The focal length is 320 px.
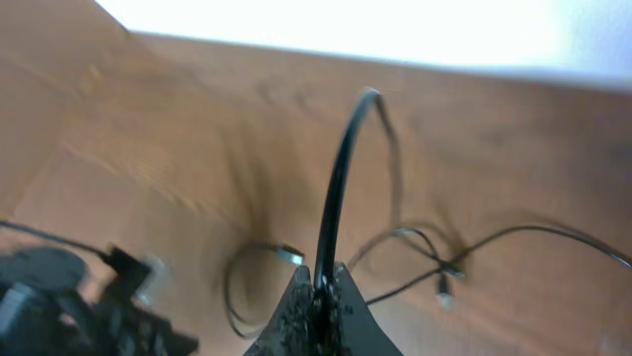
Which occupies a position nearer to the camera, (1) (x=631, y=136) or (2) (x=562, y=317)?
(2) (x=562, y=317)

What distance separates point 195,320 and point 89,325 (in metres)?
0.22

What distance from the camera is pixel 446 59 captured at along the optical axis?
470 mm

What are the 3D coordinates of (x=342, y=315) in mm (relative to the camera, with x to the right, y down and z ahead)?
(6, 28, 65)

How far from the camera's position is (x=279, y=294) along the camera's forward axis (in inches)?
17.95

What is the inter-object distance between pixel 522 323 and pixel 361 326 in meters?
0.39

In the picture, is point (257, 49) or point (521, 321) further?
point (257, 49)

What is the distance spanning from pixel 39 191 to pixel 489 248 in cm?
91.1

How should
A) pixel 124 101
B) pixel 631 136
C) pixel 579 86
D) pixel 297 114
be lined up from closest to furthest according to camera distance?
pixel 631 136 < pixel 579 86 < pixel 297 114 < pixel 124 101

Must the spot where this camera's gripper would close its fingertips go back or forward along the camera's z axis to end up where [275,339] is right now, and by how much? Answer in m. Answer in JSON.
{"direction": "back", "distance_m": 0.037}

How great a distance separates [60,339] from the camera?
259 millimetres

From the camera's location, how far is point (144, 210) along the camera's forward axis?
23.51 inches

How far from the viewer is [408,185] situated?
1.458ft

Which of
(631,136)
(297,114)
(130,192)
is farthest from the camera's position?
(130,192)

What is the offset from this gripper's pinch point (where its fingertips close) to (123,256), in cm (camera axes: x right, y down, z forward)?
(-20.9, 5.4, 25.7)

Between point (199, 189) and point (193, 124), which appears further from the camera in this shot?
point (193, 124)

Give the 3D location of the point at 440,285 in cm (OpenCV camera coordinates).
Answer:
(15.7, 13.3, 39.1)

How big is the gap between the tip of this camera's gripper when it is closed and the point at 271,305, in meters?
0.39

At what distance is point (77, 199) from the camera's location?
67.4cm

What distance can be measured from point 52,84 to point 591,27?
98.4 cm

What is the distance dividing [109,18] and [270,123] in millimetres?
556

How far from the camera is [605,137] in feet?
1.25

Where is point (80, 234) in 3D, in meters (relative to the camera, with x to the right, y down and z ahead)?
(-0.464, 0.116, 0.634)

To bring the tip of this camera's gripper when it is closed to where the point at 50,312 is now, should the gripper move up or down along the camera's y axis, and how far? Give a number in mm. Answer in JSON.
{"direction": "down", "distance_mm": 68}

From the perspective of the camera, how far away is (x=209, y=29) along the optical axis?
0.65 meters

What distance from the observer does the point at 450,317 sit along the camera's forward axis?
376mm

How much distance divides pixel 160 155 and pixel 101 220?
0.17m
